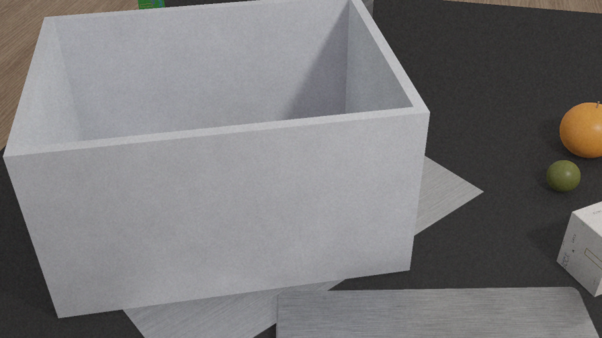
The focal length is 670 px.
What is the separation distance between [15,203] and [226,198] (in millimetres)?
376

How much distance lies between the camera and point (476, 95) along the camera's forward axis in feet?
3.63

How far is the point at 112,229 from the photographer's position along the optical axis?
67.6 centimetres

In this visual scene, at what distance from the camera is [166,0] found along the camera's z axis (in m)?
1.42

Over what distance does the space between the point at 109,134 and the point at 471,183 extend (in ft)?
1.66

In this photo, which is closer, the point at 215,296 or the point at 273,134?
the point at 273,134

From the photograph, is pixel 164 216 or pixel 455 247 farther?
pixel 455 247

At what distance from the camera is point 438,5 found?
1394 mm

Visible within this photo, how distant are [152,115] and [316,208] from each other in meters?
0.34

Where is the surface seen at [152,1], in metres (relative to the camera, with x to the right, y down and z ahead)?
(-0.241, -0.273, 1.093)

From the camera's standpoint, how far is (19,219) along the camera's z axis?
870 millimetres

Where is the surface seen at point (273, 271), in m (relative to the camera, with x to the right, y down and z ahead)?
(-0.030, 0.115, 0.752)

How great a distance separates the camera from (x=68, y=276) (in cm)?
70.4

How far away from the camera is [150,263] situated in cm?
71.3

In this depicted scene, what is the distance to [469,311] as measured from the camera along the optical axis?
725 millimetres

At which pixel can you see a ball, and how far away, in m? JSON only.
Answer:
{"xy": [563, 176], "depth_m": 0.880}

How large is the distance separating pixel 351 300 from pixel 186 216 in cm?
20.5

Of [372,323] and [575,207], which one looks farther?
[575,207]
